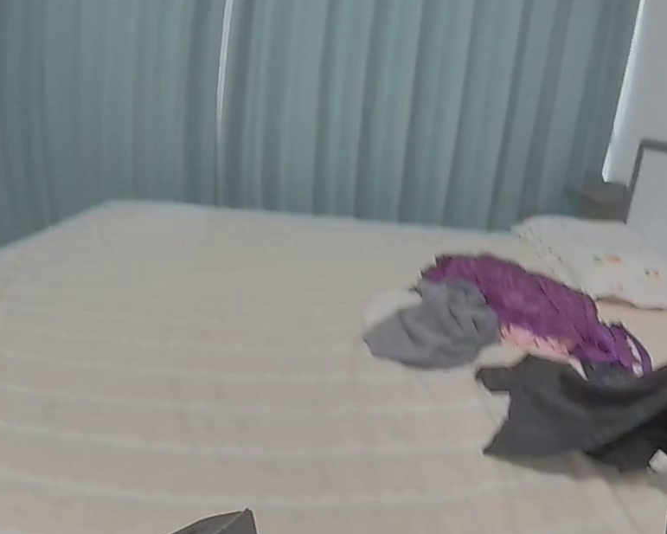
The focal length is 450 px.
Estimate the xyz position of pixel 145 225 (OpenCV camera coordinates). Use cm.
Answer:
(-58.9, -13.1, 141.6)

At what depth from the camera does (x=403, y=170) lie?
6.066ft

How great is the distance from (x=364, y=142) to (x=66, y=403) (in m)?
1.517

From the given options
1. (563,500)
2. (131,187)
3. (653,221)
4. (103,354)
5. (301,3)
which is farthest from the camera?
(131,187)

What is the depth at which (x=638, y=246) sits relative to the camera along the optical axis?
1.185m

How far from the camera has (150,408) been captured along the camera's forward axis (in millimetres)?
563

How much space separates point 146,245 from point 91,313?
43.8cm

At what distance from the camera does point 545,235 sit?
4.460 feet

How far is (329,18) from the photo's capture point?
1.692m

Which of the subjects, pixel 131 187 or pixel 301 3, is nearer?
pixel 301 3

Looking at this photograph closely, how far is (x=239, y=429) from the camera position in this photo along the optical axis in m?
0.533

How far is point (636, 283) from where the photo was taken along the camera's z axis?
949 millimetres

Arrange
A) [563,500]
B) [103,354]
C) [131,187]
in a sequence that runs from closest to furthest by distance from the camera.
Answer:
[563,500] < [103,354] < [131,187]

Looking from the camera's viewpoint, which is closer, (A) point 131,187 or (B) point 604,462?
(B) point 604,462

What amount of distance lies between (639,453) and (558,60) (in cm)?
176.7

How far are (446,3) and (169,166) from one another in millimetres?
1316

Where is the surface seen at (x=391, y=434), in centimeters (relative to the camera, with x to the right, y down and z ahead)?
(6.5, 20.6, 52.8)

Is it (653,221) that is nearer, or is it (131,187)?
(653,221)

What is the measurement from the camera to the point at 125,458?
1.566 ft

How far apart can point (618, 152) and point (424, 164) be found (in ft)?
2.798

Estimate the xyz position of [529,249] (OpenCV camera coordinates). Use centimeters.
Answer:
(64.7, -6.5, 139.7)

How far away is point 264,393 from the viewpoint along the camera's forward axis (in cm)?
60.9

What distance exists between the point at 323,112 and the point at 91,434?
1.555m
